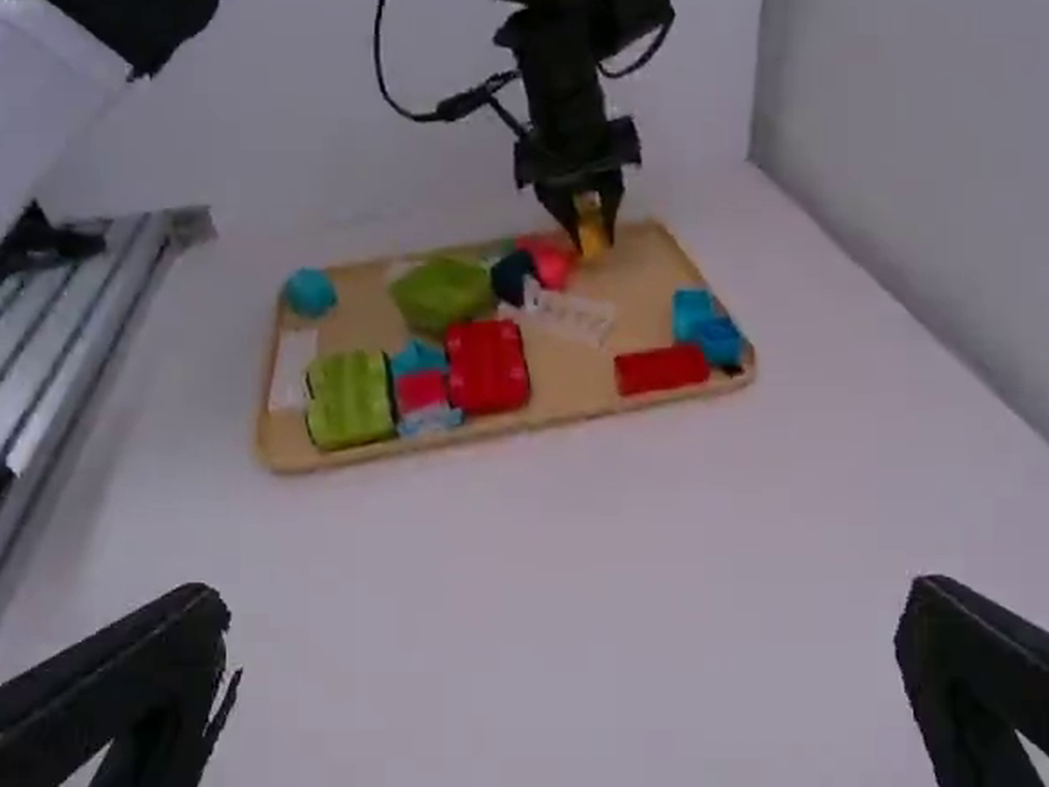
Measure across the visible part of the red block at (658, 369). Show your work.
Physical size ≈ 6.7 cm
Opposite edges: (617, 377), (706, 360)
Size in the image = √((706 - 617)² + (377 - 360)²) = 91 px
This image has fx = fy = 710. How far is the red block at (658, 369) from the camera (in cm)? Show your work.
Distance from the camera = focal length × physical size / size in the image = 710 × 6.7 / 91 = 52.3 cm
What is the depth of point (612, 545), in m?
0.428
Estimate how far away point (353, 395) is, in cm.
51.0
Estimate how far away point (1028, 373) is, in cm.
51.0
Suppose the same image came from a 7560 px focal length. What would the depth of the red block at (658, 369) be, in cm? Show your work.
Distance from the camera = focal length × physical size / size in the image = 7560 × 6.7 / 91 = 556.6 cm
